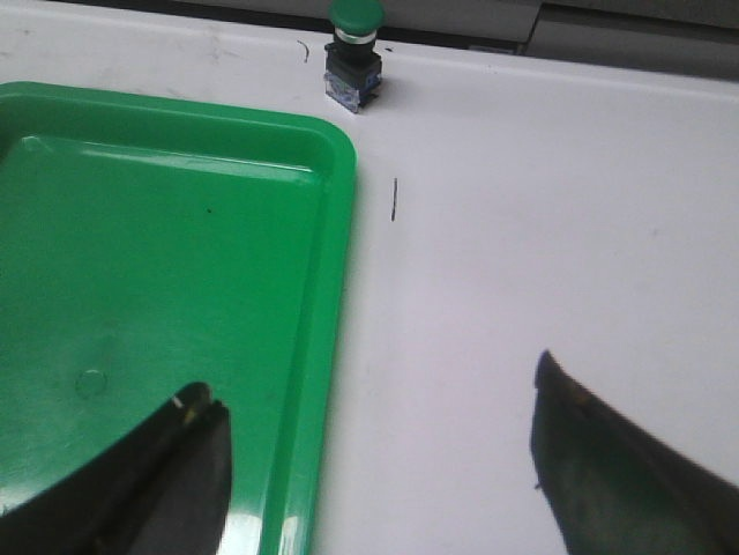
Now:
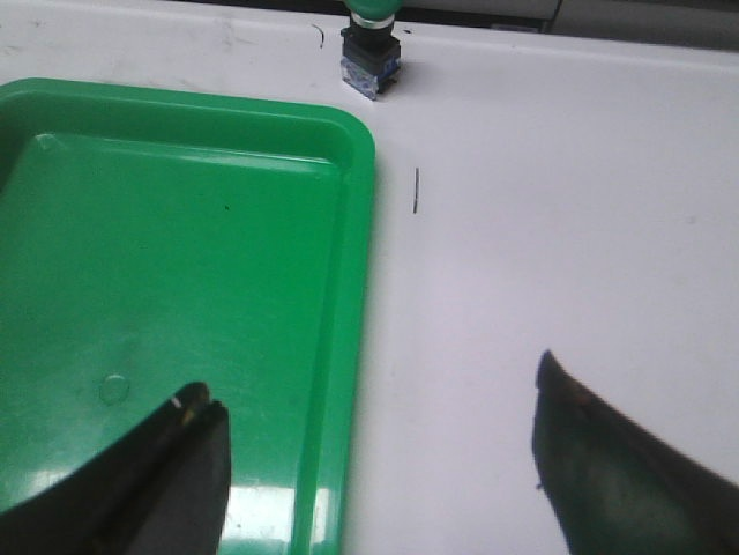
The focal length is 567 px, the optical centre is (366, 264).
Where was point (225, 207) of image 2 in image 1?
[207, 210]
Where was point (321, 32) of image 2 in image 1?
[306, 48]
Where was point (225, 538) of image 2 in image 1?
hidden
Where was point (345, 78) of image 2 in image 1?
[328, 91]
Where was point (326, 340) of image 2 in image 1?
[302, 338]
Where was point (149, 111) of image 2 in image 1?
[135, 116]
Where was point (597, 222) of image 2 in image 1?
[567, 232]
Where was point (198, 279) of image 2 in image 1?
[178, 278]
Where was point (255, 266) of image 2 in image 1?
[235, 267]
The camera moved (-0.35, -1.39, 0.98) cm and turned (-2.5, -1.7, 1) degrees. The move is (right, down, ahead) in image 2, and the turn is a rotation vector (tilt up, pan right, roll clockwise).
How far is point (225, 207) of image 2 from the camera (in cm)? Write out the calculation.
Match in image 1: (207, 210)
Lens distortion: small
Without the rotation = (207, 210) rotated by (2.5, 1.7, -1) degrees = (223, 188)
Parallax in y = 188 - 207 = -19 px
Pixels from centre = 188 - 264 = -76 px
Depth = (focal length * move down - pixels from centre * move ahead) / parallax = (567 * (-1.39) - (-76) * 0.98) / (-19) = (-788.13 - (-74.48)) / (-19) = -713.65 / (-19) = 37.6 cm
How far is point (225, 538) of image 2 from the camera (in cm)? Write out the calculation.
Match in image 1: hidden, so can't triangulate
Estimated depth ~ 28.0 cm
